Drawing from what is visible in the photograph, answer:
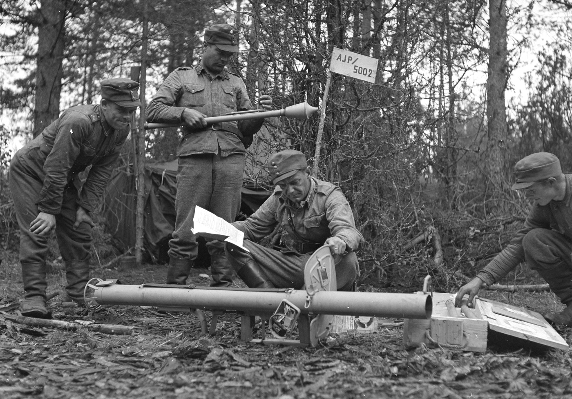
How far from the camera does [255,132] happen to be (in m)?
4.89

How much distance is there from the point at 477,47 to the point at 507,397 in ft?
24.8

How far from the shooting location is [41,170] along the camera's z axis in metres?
4.60

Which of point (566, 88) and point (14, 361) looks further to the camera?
point (566, 88)

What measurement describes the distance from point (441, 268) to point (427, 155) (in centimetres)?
192

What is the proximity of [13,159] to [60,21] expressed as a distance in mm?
4786

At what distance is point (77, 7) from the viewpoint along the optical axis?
8500 mm

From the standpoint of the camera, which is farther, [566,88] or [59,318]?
[566,88]

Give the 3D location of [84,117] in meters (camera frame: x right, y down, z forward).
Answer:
(-1.57, -0.64, 4.48)

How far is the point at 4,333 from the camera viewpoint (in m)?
4.00

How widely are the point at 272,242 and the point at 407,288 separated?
1542mm

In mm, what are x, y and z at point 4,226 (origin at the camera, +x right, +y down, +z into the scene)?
(-4735, 460, 9648)

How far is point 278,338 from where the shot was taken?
3.59 metres

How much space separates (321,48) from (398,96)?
1.03 meters

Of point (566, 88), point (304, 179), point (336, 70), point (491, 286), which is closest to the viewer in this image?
point (304, 179)

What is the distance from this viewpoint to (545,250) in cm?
432

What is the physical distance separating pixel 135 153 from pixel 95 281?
429cm

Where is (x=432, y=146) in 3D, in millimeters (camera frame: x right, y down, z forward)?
(1920, -693, 7543)

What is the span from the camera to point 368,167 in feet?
19.9

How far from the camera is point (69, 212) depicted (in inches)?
188

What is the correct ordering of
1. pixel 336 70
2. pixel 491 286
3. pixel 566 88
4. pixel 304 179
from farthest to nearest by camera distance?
pixel 566 88, pixel 491 286, pixel 336 70, pixel 304 179

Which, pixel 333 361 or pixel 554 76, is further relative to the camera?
pixel 554 76

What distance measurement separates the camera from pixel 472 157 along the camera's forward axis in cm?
896
